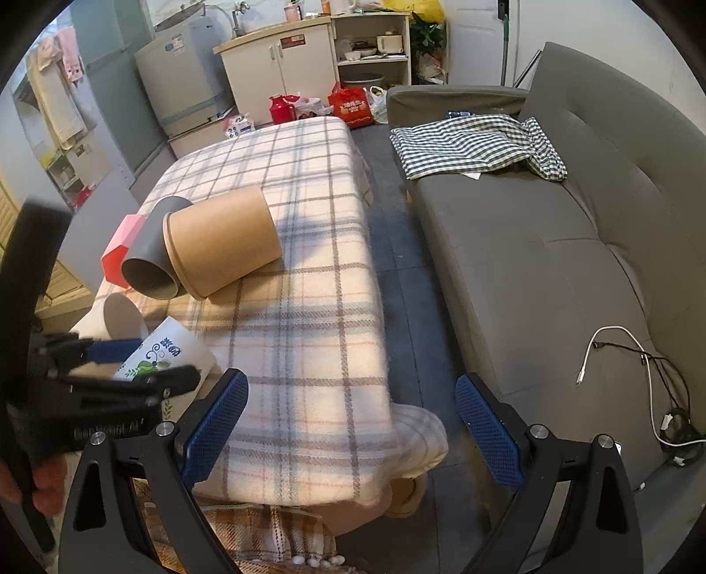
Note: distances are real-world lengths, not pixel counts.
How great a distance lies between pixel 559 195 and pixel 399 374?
2.229 feet

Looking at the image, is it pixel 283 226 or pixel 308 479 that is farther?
pixel 283 226

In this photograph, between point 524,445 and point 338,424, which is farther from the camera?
point 338,424

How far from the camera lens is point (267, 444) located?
16.5 centimetres

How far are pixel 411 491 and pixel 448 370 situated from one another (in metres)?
0.333

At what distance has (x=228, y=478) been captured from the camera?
0.492 ft

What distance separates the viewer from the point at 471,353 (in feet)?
1.432

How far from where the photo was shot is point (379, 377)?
0.185 m

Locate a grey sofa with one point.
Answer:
[552, 247]

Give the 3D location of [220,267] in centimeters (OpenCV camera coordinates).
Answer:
(-10.7, -2.3, 20.1)

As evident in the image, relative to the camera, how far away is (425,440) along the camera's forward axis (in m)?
0.219

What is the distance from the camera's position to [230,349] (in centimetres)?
20.8

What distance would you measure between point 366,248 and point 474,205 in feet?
1.439

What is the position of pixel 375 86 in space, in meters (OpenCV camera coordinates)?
(0.142, -1.364, 1.376)

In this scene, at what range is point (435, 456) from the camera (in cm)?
25.0

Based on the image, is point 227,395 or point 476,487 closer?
point 227,395

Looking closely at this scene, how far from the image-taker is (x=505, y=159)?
23.24 inches

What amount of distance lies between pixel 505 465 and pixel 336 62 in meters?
1.917
